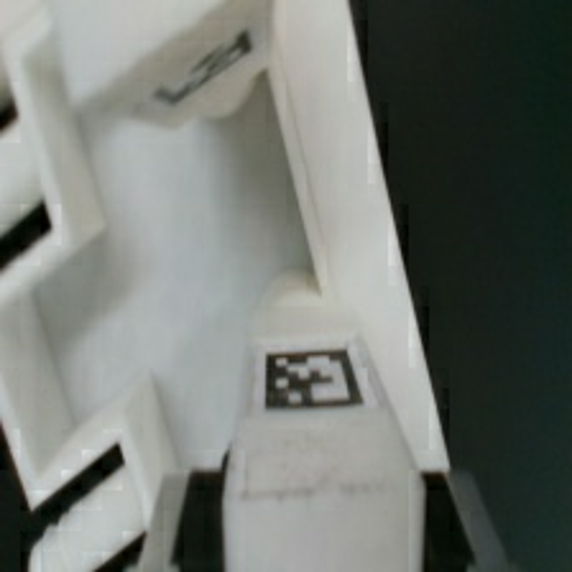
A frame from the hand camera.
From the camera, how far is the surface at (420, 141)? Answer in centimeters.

~14.6 cm

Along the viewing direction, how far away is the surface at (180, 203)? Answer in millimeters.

~146 mm

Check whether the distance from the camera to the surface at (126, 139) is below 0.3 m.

yes

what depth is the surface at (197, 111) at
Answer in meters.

~0.113 m

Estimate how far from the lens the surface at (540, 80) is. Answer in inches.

~5.7 in

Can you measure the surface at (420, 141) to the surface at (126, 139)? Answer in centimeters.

~10.5 cm

